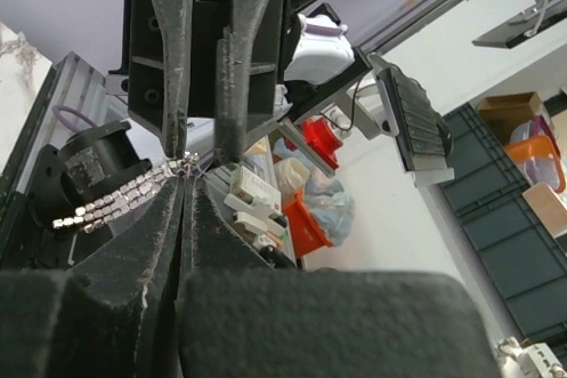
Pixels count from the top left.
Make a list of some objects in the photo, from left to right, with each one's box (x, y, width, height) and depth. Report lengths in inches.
- orange plastic bin: [284, 190, 48, 68]; 96.0 in
- gray plastic crate: [442, 105, 87, 111]; 94.7 in
- cardboard box: [478, 93, 65, 52]; 105.8 in
- orange plastic bin: [504, 135, 63, 58]; 94.9 in

